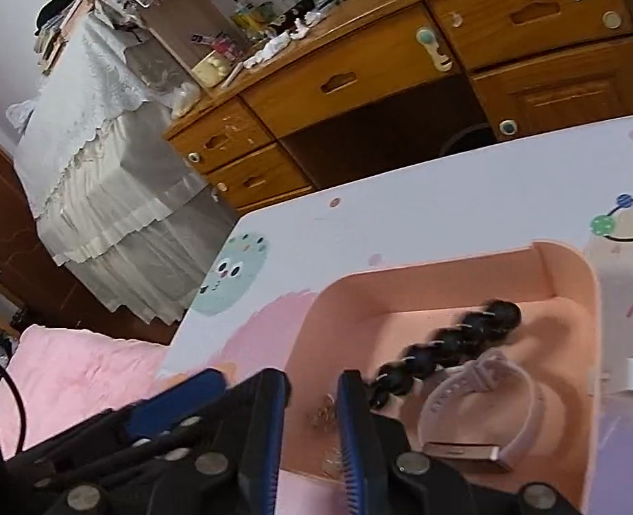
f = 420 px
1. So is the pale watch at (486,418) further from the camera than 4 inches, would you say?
Yes.
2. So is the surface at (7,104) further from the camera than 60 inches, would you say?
Yes.
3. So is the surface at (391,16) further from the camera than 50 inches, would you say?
No.
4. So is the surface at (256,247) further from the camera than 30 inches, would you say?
No.
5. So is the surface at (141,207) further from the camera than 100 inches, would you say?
No.
